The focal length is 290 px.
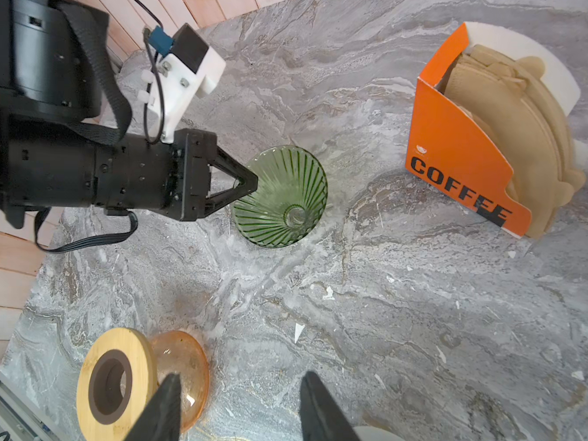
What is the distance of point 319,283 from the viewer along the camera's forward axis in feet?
1.070

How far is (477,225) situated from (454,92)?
11.5 cm

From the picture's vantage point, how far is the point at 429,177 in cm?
31.6

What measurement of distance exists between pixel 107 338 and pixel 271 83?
393 mm

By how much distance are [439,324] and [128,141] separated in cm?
29.4

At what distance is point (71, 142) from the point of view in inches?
6.60

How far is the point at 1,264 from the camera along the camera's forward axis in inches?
20.04

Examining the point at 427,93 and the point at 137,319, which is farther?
the point at 137,319

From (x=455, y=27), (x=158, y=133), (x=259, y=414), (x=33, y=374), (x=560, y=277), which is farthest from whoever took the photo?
(x=33, y=374)

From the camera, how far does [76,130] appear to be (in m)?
0.167

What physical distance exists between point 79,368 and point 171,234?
0.789 ft

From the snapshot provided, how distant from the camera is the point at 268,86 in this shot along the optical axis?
1.482 ft

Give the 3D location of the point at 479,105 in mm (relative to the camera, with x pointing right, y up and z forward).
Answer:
(136, 82, 254)

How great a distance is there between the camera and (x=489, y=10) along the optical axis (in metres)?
0.372

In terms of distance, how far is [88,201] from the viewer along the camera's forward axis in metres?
0.184

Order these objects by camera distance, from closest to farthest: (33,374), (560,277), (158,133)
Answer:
(158,133) → (560,277) → (33,374)

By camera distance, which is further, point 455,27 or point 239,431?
point 455,27

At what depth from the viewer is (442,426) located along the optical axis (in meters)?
0.259

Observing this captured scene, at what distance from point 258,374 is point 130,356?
13.3 centimetres

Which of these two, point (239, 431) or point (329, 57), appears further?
point (329, 57)

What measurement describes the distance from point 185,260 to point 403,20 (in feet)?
1.351

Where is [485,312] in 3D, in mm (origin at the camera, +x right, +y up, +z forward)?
(153, -71, 277)

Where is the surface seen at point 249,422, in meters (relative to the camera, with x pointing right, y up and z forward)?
(-0.049, -0.196, 0.300)
